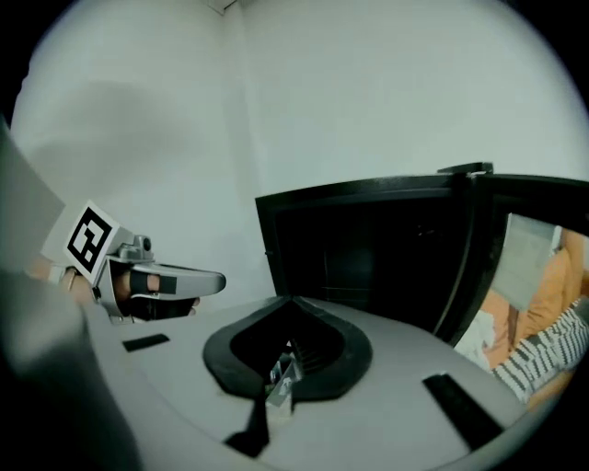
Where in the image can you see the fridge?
(368, 247)

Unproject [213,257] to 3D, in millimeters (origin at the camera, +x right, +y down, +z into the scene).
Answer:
(-330, 108, 523)

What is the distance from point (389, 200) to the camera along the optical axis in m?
0.170

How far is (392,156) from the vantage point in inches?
15.64

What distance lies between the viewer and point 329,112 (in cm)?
42.6

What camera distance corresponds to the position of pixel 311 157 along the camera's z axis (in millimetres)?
510

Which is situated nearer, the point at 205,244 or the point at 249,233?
the point at 205,244

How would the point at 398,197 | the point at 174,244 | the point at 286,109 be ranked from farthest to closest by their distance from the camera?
the point at 286,109, the point at 174,244, the point at 398,197

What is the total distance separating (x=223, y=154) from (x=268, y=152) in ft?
0.716

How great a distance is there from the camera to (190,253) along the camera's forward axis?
0.433 m

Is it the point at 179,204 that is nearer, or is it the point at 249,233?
the point at 179,204

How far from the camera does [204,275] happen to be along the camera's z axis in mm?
137

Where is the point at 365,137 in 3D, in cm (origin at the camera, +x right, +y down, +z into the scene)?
(26.1, -33.9, 41.2)

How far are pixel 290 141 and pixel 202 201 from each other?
431 millimetres

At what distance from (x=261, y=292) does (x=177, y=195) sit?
629mm

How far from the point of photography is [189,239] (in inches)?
17.07

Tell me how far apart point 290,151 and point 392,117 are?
417 mm

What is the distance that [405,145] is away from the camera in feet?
1.198
